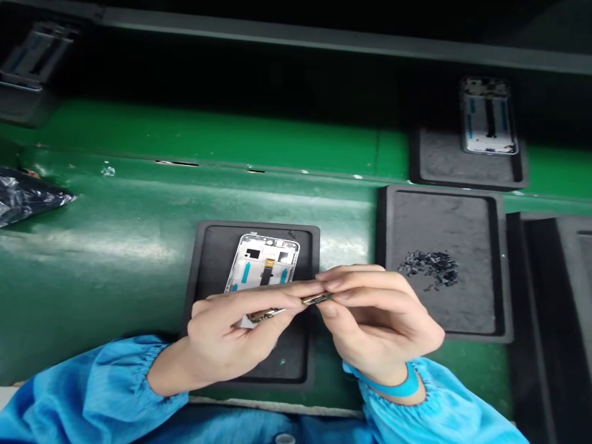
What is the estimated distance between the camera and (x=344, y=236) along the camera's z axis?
1.073 feet

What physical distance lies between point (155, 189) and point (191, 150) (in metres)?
0.095

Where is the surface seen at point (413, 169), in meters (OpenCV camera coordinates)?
(0.165, -0.103, 0.366)

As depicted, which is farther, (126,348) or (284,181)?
(284,181)

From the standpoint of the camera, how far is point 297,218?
1.044ft

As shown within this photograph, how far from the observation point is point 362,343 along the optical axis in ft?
0.558

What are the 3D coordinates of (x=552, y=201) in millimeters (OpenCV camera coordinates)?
(378, -42, 420)

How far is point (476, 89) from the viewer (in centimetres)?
41.2

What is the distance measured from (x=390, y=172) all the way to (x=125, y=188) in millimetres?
389

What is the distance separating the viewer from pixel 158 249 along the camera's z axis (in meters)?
0.271

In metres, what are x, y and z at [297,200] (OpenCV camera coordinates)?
(0.000, -0.041, 0.321)

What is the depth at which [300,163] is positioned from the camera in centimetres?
34.3

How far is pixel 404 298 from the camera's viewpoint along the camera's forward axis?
0.167 meters

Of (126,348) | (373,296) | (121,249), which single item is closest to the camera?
(373,296)

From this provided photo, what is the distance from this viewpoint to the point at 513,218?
0.359 metres

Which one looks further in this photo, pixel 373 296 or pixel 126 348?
pixel 126 348

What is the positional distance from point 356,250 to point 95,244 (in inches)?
14.05

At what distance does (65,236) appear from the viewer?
0.251 metres

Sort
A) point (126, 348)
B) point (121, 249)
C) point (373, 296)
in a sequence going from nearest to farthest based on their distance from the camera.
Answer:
point (373, 296) → point (126, 348) → point (121, 249)

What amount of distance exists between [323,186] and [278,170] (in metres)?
0.071

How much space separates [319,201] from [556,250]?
0.899 ft

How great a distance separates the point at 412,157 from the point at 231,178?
27.0 cm

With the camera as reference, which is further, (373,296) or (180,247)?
(180,247)
